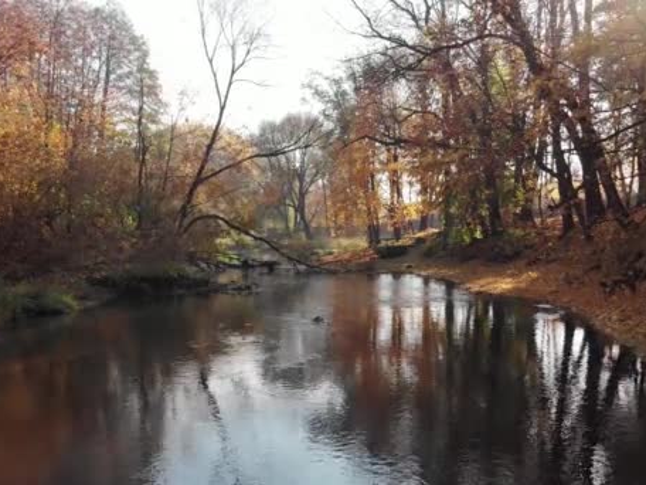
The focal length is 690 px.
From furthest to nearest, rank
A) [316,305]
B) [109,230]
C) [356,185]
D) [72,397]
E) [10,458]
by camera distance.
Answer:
[356,185] → [109,230] → [316,305] → [72,397] → [10,458]

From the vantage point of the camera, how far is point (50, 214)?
24.4 meters

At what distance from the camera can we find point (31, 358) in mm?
14543

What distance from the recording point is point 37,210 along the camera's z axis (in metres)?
23.5

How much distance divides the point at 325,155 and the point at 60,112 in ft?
103

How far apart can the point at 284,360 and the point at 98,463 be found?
19.1ft

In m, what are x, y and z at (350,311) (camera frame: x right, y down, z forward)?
(0.81, 2.02, 20.24)

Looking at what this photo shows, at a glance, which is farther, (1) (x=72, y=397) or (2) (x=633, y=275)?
(2) (x=633, y=275)

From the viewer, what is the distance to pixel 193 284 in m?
27.8

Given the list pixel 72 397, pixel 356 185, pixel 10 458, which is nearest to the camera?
pixel 10 458

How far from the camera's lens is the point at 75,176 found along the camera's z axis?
25.0 metres

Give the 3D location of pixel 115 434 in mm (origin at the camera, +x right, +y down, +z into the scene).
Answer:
(-2766, 2560, 9229)

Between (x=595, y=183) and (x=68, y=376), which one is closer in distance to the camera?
(x=68, y=376)

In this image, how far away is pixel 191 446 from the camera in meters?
8.67

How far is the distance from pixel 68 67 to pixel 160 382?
24.0 m

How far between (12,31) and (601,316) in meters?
19.3

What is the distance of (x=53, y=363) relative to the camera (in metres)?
13.9

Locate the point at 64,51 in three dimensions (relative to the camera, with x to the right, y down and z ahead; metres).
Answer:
(-11.35, -8.37, 30.43)

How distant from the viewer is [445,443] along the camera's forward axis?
830 centimetres

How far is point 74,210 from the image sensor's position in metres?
25.2

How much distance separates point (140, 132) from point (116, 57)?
6.02 metres

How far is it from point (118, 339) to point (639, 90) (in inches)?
505

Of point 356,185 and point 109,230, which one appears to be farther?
point 356,185
